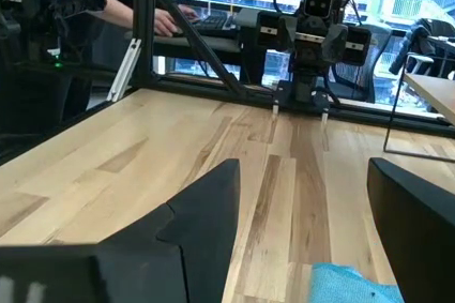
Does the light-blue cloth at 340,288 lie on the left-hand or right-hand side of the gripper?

right

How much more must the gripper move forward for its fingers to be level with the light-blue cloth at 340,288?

~0.132 m

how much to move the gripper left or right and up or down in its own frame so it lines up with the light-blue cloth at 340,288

right: 0.047 m, down: 0.193 m

